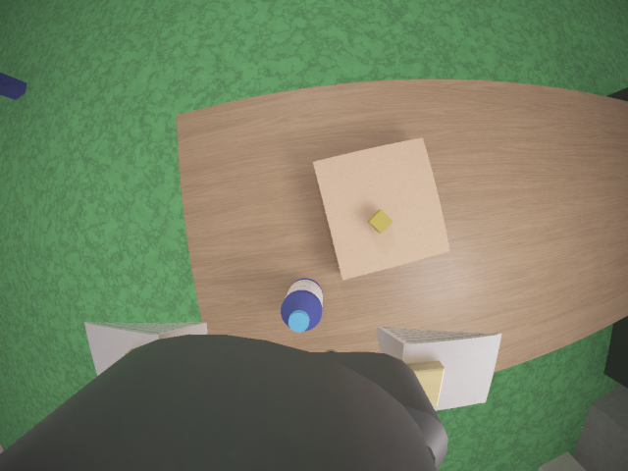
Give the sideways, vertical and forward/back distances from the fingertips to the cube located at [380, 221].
right by 10.9cm / up by 3.5cm / forward by 35.7cm
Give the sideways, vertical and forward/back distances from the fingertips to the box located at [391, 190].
right by 13.4cm / up by 8.6cm / forward by 38.6cm
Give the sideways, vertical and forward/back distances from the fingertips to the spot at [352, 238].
right by 6.7cm / up by 0.3cm / forward by 38.5cm
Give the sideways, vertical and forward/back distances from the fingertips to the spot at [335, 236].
right by 3.7cm / up by 0.6cm / forward by 38.5cm
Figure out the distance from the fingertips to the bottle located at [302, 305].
32.4cm
